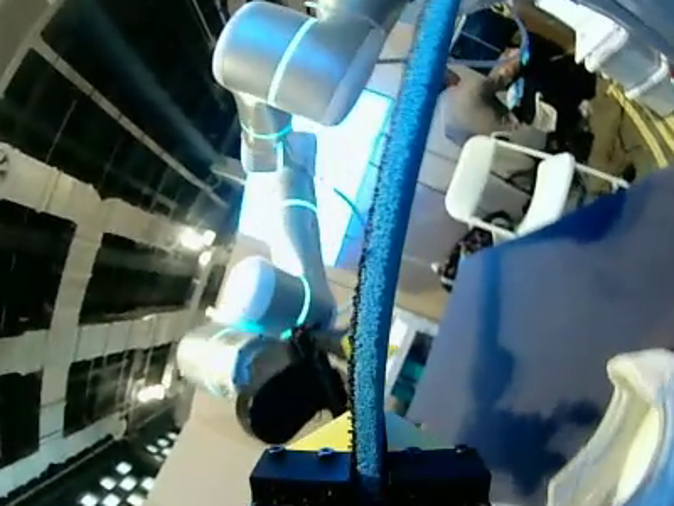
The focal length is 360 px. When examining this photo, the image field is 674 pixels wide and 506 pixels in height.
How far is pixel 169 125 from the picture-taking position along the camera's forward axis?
5206 millimetres

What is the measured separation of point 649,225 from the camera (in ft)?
0.982

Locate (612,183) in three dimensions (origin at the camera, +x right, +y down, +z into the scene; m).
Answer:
(1.219, -0.342, 1.228)

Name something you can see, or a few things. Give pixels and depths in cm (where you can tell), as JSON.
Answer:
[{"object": "insole", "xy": [391, 203]}, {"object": "shoe", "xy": [627, 488], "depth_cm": 13.8}]

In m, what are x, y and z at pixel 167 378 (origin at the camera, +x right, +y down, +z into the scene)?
(-3.758, 2.648, 6.823)

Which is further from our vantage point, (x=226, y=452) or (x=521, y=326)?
(x=226, y=452)

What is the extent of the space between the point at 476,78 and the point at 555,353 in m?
2.422

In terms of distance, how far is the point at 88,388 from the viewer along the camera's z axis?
15.186 ft

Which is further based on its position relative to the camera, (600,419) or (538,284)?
(538,284)

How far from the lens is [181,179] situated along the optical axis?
5975 mm

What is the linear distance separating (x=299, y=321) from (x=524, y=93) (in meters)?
1.973

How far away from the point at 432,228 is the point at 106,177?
4.614 m

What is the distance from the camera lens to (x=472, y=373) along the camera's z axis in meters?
0.667

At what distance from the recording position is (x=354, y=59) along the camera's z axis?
0.358 metres

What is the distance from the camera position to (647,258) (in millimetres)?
289

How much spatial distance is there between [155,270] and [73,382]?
8.416ft

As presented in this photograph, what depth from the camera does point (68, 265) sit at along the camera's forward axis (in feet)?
12.992

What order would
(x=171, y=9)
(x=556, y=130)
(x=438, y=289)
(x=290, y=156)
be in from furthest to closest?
(x=171, y=9), (x=438, y=289), (x=556, y=130), (x=290, y=156)
